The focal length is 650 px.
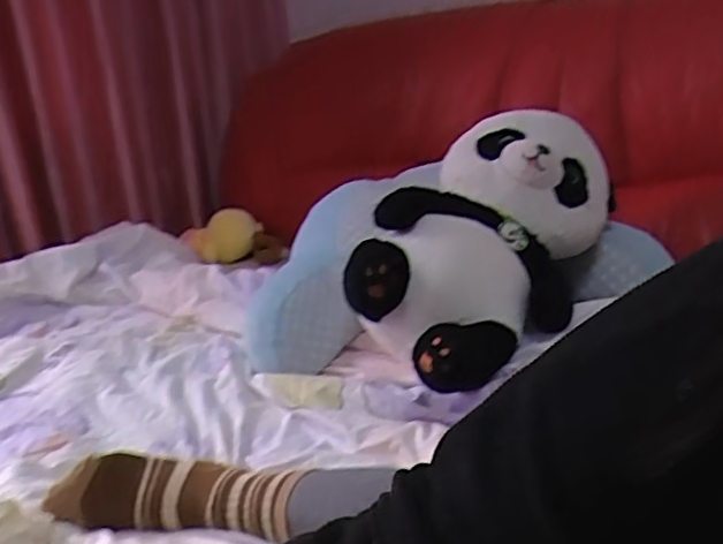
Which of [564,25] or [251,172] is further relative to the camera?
[251,172]

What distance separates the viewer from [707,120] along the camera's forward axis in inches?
39.86

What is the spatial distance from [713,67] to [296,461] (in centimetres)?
89.1

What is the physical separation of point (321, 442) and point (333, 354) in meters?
0.193

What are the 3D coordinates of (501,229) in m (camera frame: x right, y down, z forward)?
(0.183, -0.055, 0.848)

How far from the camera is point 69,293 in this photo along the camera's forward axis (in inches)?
47.23

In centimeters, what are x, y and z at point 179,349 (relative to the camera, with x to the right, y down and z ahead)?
(-28.7, 12.2, 101.9)

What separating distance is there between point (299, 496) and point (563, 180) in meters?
0.546

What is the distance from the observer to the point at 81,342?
3.300ft

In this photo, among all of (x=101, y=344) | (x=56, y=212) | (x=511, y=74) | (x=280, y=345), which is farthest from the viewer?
(x=56, y=212)

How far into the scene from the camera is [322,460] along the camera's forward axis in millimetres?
728

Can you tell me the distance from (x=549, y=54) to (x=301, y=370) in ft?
2.568

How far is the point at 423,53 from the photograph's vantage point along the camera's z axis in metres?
1.190

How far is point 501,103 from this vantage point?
51.95 inches

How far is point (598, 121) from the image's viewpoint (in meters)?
1.144

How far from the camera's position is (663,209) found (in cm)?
101.8

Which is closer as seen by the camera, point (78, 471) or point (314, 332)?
point (78, 471)

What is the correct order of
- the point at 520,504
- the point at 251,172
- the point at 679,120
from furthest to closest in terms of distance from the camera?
1. the point at 251,172
2. the point at 679,120
3. the point at 520,504

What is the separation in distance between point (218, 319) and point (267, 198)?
1.790 ft

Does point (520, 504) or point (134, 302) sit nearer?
point (520, 504)

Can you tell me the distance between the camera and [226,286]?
113.2 centimetres

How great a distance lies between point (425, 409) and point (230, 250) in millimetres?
962

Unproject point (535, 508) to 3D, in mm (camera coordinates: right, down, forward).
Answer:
(55, 75, 205)
